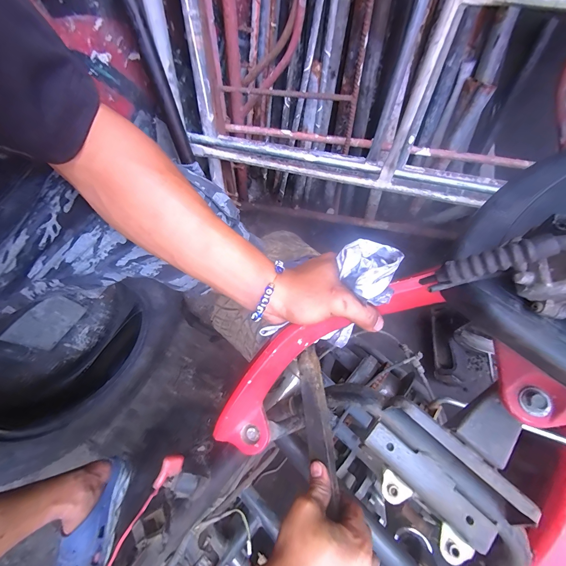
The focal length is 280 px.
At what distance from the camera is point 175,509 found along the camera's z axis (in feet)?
1.492

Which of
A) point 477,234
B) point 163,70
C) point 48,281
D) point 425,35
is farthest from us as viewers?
point 425,35

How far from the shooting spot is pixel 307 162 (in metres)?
0.860

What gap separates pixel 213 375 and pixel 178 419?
179 mm

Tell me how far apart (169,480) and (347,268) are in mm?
415

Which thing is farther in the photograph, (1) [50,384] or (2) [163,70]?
(1) [50,384]

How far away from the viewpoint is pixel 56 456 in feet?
2.421

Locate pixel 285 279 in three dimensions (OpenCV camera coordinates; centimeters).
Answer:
(0.2, -0.3, 24.9)

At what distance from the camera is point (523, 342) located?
0.170 meters

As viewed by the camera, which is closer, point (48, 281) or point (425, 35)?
point (48, 281)

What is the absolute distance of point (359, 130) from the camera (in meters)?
1.039

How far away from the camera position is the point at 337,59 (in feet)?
3.103

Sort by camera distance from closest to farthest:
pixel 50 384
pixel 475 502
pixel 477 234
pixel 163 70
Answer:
pixel 477 234 → pixel 475 502 → pixel 163 70 → pixel 50 384

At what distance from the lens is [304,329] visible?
26.7cm

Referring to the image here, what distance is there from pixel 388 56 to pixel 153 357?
4.220ft

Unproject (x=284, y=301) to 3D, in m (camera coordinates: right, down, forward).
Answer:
(0.001, 0.017, 0.245)

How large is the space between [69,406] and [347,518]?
86.7cm

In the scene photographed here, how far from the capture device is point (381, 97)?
101.9 centimetres

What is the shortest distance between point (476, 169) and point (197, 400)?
1344mm

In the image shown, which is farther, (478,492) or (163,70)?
(163,70)

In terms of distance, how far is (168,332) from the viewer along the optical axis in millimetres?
1036

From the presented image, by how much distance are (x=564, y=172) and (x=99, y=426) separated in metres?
1.211

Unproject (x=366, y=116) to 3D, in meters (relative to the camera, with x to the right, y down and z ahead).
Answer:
(0.297, -0.589, 0.989)
